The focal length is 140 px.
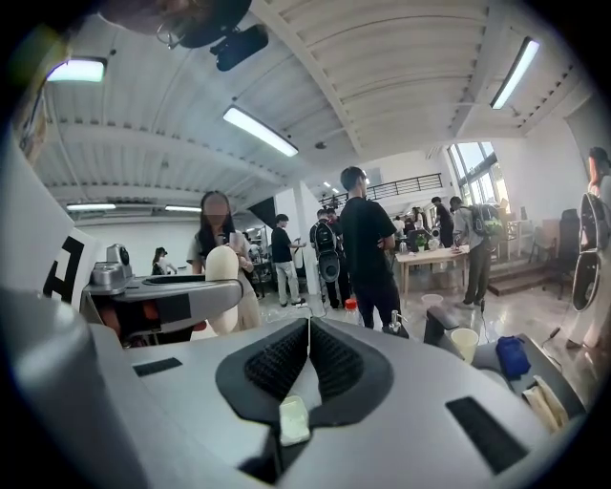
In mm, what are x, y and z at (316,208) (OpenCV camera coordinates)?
(224, -990, 3868)

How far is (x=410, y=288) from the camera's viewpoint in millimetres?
2326

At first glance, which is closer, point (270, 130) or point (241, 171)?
point (270, 130)

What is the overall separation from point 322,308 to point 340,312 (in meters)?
0.38

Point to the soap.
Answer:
(221, 274)

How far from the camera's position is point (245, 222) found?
4673 millimetres

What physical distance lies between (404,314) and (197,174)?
14.472 feet

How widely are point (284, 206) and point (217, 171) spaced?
6.033 ft

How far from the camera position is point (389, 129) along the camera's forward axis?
191.6cm

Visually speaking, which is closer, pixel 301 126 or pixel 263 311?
pixel 301 126

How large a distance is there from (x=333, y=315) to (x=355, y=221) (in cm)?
185.0

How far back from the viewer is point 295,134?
1965 mm

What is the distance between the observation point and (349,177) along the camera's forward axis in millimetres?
1045

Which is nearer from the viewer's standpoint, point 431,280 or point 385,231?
point 385,231

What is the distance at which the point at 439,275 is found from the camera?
2379 millimetres

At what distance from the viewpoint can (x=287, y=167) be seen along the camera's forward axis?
9.702 ft

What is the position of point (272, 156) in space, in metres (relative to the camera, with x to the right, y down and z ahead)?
(-0.683, -1.695, 2.460)

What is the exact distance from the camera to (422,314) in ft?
5.14
